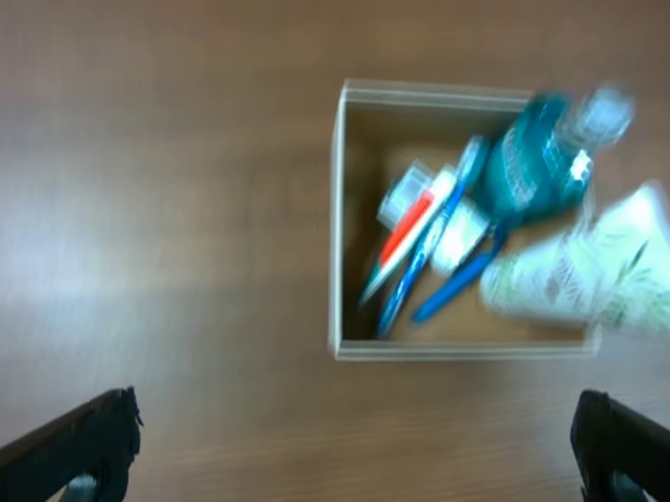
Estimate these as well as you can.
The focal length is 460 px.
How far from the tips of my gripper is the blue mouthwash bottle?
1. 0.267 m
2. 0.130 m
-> 1
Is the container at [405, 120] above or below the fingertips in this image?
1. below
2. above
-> 2
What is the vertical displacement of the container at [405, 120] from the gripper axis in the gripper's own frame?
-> up 0.007 m
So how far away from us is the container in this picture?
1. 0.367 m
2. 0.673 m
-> 1
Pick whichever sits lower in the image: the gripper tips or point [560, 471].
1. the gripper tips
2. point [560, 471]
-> 2
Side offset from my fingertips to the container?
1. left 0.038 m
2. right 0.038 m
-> 2
